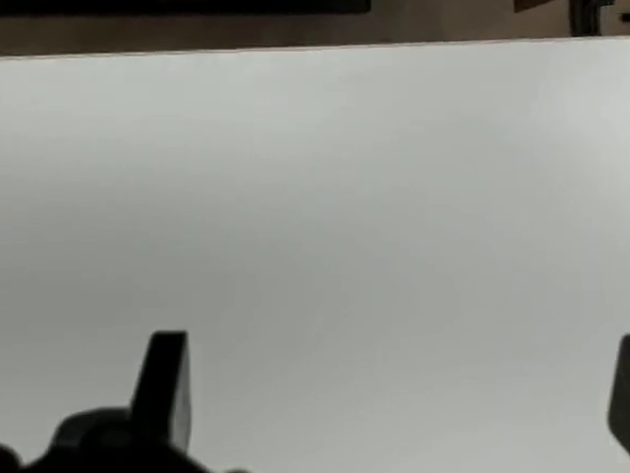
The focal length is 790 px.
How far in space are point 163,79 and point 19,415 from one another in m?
0.246

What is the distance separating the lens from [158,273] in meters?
0.534

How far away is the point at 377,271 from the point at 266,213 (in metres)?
0.093

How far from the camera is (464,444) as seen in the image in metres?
0.613

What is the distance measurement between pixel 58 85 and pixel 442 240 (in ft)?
0.947

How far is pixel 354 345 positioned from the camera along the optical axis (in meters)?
0.579

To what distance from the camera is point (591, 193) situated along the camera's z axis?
613mm

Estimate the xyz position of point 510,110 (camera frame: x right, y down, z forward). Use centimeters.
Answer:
(14.0, -9.0, 58.8)

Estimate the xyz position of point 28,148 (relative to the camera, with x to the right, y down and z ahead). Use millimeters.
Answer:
(-185, -57, 502)

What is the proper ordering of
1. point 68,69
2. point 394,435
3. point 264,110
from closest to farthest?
point 68,69
point 264,110
point 394,435

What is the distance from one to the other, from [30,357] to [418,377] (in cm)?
28.0

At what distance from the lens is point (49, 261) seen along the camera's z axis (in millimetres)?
514

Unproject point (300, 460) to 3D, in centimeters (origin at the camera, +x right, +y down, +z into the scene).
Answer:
(-1.1, 16.6, 57.9)

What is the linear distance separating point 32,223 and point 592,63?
0.414 m

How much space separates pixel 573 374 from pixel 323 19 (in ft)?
2.807

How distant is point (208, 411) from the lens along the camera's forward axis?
55.6 cm

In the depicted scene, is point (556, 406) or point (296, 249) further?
point (556, 406)

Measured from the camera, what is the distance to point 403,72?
1.846ft

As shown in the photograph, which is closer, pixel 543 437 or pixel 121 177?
pixel 121 177

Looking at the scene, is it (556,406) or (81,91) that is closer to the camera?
(81,91)

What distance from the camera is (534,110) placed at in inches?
23.32

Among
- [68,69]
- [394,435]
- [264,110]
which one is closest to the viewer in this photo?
[68,69]

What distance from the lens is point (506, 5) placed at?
4.628ft
